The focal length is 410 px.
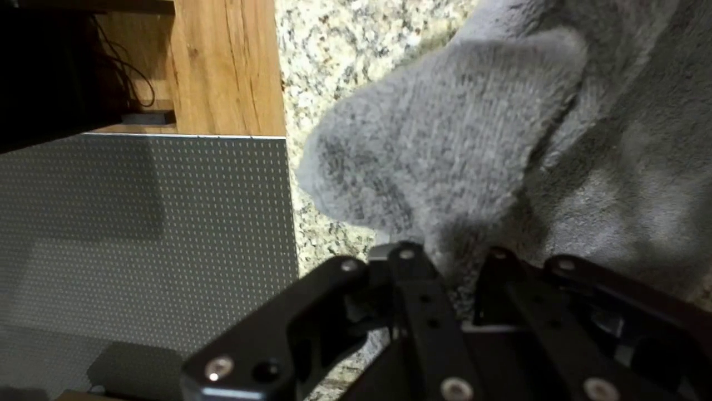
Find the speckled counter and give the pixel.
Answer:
(333, 60)

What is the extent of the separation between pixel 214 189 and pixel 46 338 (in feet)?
4.142

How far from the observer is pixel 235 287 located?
1552mm

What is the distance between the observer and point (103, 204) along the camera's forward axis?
5.063ft

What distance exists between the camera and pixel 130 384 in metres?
1.881

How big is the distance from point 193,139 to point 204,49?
0.294 metres

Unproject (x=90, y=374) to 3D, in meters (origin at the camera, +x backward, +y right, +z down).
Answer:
(-1.917, -1.259, 0.813)

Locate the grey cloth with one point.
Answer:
(445, 122)

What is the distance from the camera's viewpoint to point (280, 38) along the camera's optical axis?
32.3 centimetres

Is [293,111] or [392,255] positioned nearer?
[392,255]

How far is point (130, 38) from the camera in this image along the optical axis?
4.273ft

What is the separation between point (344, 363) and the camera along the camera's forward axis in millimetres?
355

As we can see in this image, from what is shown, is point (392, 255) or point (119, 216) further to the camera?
point (119, 216)

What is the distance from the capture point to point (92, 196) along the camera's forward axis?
5.057ft

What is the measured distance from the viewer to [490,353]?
3.50 inches

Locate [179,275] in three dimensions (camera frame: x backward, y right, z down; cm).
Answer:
(-159.1, -69.8, 29.1)

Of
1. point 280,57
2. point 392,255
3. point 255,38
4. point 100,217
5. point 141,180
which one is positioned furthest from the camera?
point 100,217

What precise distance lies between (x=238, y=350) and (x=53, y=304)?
2.206m

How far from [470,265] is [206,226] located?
4.855 feet
